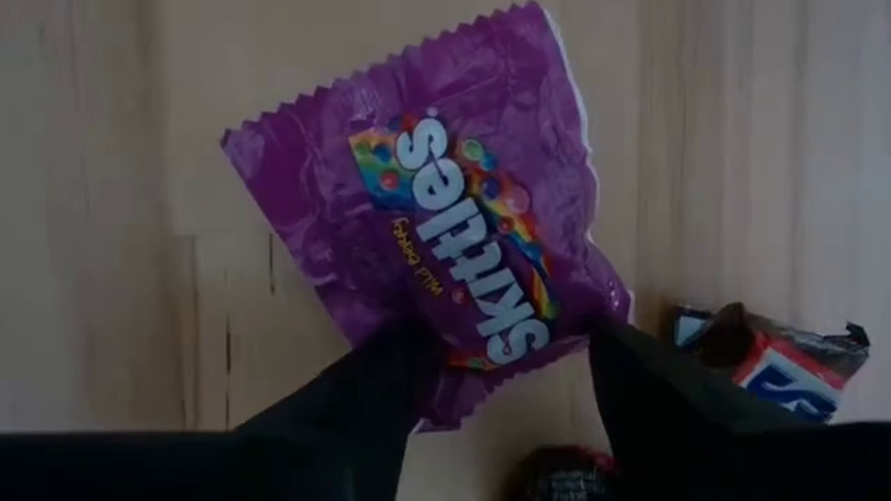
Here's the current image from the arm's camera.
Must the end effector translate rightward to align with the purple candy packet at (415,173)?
no
